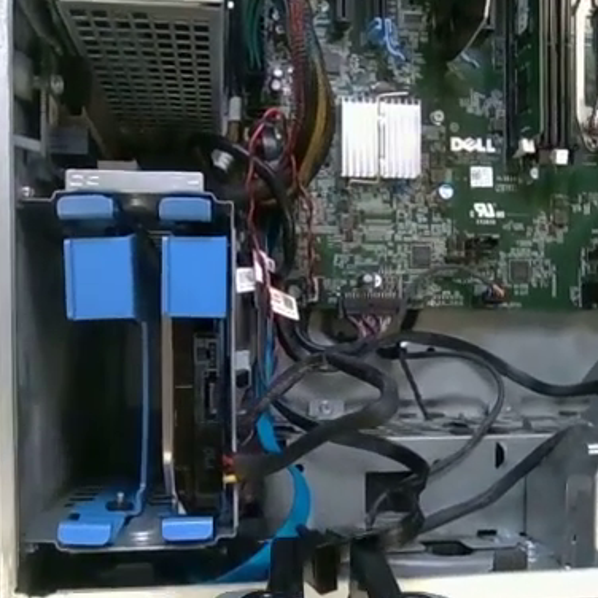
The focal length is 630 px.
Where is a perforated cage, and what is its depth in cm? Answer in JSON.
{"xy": [155, 56], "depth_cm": 22.9}
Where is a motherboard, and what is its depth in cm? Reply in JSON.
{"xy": [547, 210], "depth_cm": 36.2}
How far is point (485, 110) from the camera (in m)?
0.356
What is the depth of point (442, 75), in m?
0.352
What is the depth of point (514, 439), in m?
0.279
